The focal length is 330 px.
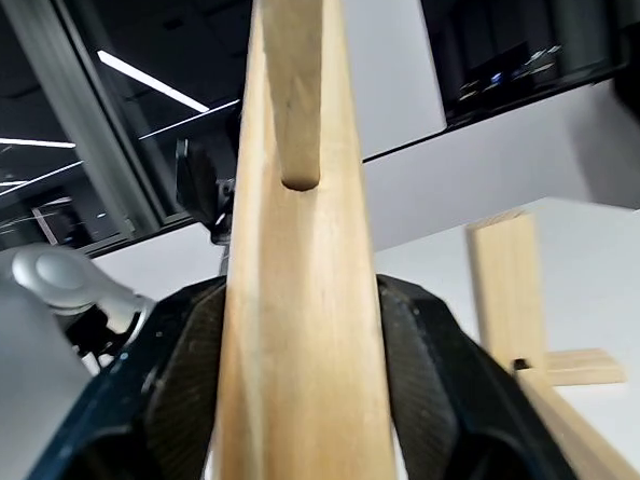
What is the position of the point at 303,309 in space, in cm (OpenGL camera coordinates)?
(-0.4, -1.7, -8.2)

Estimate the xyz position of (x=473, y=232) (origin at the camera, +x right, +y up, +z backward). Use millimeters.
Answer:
(103, 5, -223)

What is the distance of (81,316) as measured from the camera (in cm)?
30.8

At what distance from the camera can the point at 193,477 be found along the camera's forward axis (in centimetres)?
6.1

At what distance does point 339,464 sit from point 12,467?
0.219 m

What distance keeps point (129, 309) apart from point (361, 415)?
33.8cm

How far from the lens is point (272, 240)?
8.9cm

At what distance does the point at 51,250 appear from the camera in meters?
0.292

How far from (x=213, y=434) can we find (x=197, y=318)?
0.028m

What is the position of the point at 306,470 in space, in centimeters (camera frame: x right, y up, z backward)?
(-0.3, -5.0, -6.8)

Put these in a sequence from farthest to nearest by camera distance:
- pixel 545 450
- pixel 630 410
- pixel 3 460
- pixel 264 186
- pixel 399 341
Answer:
1. pixel 630 410
2. pixel 3 460
3. pixel 264 186
4. pixel 399 341
5. pixel 545 450

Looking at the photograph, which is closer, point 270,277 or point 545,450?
point 545,450

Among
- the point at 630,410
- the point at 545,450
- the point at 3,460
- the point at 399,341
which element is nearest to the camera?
the point at 545,450

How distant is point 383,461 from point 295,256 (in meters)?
0.052

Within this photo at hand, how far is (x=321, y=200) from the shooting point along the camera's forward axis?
9.4 cm

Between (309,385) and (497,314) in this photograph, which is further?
(497,314)

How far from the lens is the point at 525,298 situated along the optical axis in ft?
0.701

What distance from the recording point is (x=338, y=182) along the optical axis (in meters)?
0.097

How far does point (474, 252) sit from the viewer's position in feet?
0.731

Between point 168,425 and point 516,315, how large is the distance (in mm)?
223

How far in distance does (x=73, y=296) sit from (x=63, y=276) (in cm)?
1.9

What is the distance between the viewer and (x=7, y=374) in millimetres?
191

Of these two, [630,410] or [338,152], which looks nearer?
[338,152]
